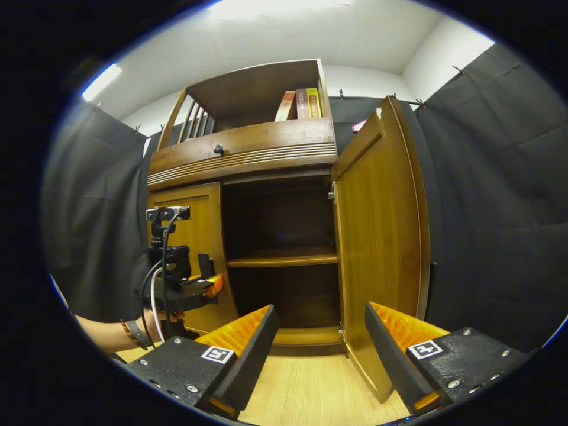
> Tell me: the spot at (216, 147) or the spot at (349, 90), which is nearer the camera?
The spot at (216, 147).
> is the spot at (296, 161) more distant from the lens than the spot at (455, 177)
No.
> Tell me how far into the scene the spot at (186, 135) sits, measured from the camera.
72.2 centimeters.
